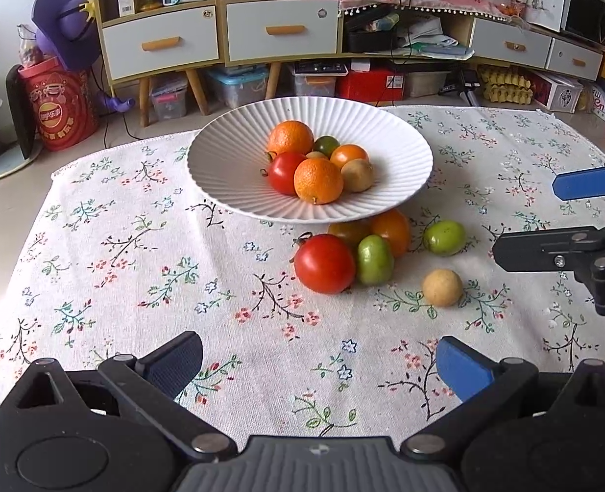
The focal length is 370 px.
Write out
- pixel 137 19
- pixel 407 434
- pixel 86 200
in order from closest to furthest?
pixel 407 434 < pixel 86 200 < pixel 137 19

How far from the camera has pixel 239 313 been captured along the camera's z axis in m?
0.225

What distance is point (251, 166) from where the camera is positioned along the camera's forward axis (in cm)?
31.5

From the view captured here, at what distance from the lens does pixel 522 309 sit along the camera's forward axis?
0.220 meters

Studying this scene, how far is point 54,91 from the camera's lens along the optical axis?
0.917 meters

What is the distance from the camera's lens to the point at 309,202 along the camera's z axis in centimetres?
26.5

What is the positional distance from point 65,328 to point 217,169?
170mm

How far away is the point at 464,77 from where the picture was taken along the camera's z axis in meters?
1.176

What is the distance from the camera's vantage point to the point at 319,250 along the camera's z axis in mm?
223

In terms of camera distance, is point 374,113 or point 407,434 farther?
point 374,113

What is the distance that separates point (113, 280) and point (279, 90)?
3.661ft

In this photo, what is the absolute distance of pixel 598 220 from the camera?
295mm

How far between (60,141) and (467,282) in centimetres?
130.7

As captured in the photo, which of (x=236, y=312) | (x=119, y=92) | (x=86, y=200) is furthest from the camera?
(x=119, y=92)

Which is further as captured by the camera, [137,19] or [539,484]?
[137,19]

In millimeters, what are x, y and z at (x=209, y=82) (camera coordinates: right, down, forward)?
(-326, -565, 1147)

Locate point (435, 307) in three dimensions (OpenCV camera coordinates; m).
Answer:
(0.087, 0.040, 0.227)

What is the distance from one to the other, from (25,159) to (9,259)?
1.651 ft

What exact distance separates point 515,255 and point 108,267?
0.268m

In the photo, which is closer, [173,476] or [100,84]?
[173,476]

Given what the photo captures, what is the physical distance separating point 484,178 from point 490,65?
1292mm

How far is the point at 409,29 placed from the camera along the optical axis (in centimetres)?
108.6

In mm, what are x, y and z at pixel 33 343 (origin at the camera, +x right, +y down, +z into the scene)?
(-193, 68, 201)
